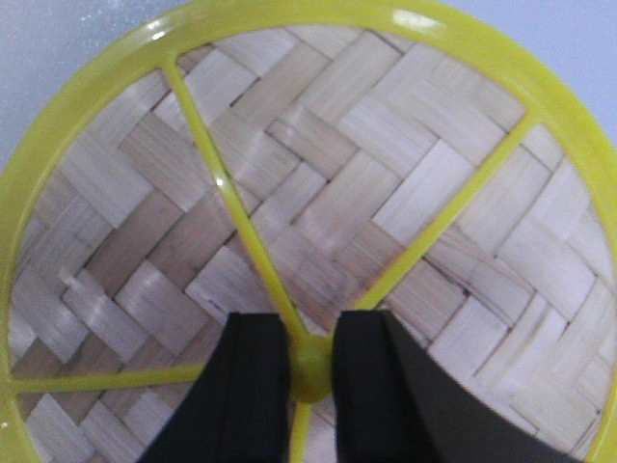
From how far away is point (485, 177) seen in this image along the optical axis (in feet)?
0.456

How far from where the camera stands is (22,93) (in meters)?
0.166

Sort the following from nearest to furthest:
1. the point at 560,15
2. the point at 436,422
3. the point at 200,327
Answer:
1. the point at 436,422
2. the point at 200,327
3. the point at 560,15

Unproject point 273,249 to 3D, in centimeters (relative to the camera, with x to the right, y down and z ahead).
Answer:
(-0.9, 0.8, 13.2)

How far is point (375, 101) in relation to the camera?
14.0 cm

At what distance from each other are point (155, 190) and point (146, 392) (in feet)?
0.190

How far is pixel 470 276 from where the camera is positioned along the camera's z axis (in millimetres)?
135

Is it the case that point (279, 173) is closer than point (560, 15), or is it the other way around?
point (279, 173)

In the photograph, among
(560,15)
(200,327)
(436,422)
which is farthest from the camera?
(560,15)

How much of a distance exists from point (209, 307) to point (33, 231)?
0.061 meters

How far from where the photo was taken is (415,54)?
0.143 m

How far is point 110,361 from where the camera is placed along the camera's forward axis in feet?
0.457

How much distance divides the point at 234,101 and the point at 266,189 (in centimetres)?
2.8

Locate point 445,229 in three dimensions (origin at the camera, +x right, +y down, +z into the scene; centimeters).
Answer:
(4.0, 0.2, 13.5)

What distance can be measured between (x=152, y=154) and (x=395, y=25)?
0.082 metres

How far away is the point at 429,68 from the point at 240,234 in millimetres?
75

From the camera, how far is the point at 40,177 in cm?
14.6

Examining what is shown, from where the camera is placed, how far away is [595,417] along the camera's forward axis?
0.149 metres

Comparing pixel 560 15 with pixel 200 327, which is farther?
pixel 560 15

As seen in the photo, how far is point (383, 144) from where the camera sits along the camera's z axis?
137 mm

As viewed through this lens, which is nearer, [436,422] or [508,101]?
[436,422]

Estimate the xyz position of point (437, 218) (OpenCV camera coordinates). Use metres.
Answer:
(0.037, -0.001, 0.135)

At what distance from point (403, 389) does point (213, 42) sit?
0.365 ft
